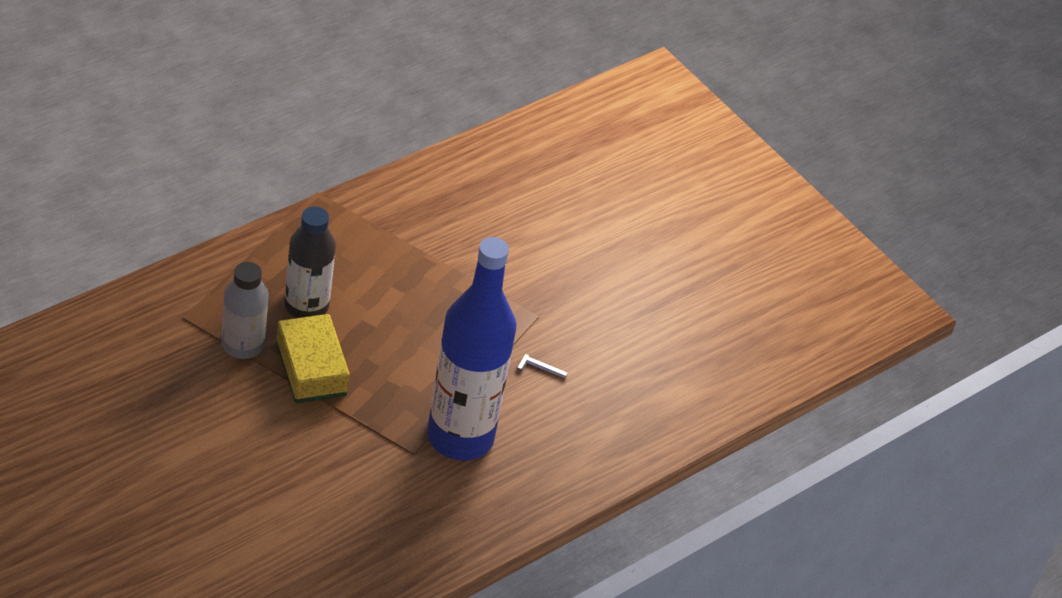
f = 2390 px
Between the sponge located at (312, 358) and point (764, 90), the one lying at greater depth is point (764, 90).
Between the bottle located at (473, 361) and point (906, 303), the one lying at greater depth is point (906, 303).
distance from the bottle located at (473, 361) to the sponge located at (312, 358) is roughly 23 cm
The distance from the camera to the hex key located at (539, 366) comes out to 274 cm.
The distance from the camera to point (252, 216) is 378 cm.
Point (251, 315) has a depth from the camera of 264 cm.
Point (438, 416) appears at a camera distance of 260 cm.
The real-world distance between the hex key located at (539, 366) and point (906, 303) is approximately 48 cm.
